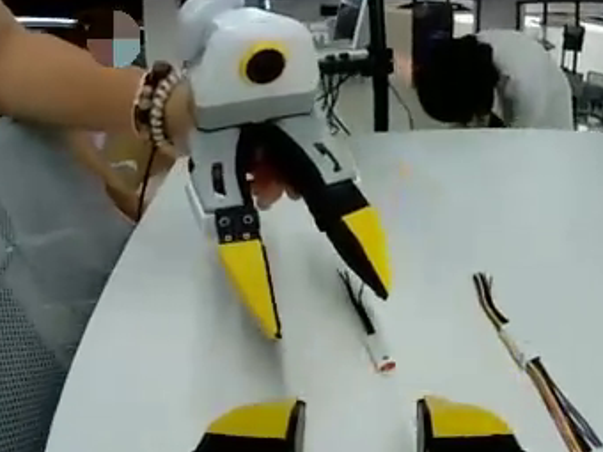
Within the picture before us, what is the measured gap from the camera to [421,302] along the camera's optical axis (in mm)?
237

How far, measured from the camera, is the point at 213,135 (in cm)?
22.2

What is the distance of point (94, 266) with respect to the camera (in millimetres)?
318

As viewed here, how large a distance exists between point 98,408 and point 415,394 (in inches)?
7.03

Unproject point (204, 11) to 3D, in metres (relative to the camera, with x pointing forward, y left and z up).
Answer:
(0.190, 0.060, 0.125)

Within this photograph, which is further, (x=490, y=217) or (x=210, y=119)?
(x=490, y=217)

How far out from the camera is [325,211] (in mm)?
203

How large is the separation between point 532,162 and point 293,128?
1.457 ft

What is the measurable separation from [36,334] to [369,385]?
0.244 meters

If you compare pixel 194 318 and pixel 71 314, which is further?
pixel 71 314

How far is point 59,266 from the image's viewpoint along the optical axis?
11.14 inches

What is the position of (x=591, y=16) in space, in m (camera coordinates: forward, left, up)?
(3.952, -4.461, 3.473)

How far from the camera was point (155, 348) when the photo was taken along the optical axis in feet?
0.723

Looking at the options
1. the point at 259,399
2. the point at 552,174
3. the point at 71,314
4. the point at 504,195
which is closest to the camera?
the point at 259,399

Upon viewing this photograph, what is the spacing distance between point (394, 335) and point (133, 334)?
0.569 ft

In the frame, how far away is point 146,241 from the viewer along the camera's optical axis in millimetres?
357

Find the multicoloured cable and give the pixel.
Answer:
[534,366]

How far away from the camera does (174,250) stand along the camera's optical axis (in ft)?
1.097
